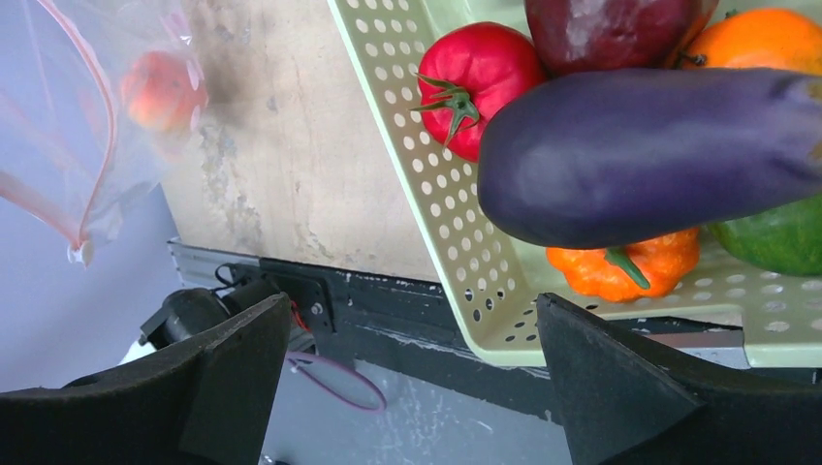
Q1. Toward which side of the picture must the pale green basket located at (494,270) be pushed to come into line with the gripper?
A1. left

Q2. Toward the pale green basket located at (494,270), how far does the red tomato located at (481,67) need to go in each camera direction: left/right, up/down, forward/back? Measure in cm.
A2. right: 2.1, down: 11.2 and forward: 7.7

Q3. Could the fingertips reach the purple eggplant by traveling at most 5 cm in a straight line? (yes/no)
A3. no

